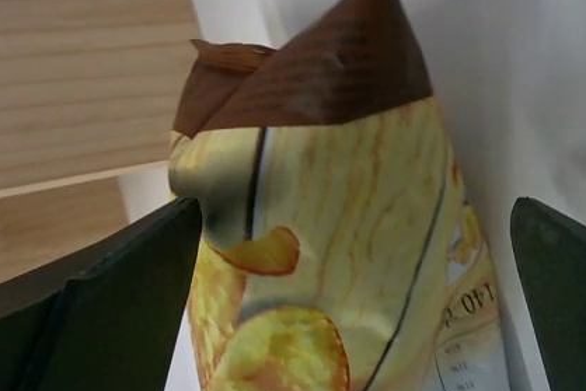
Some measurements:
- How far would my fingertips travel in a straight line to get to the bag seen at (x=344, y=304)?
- 26 mm
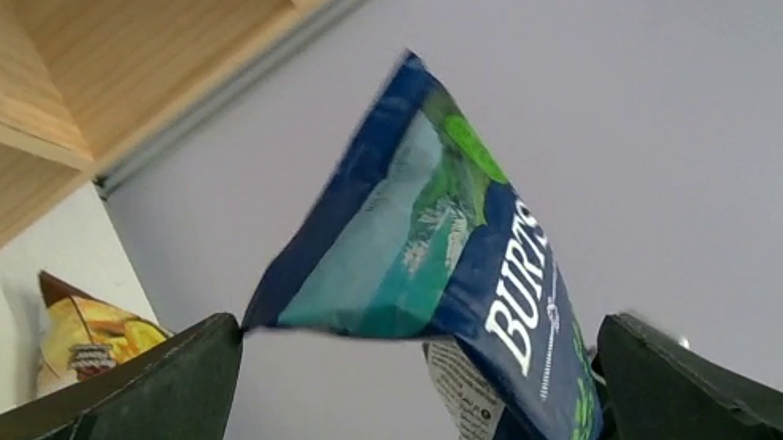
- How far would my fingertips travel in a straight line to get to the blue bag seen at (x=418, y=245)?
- 23 mm
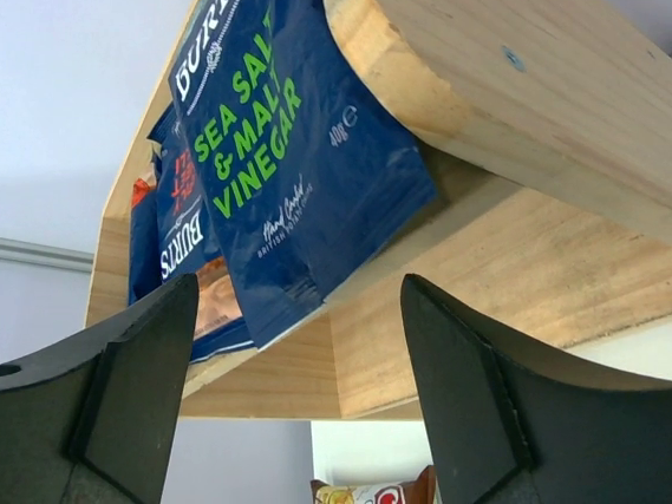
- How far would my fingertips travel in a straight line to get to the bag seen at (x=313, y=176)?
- 36 mm
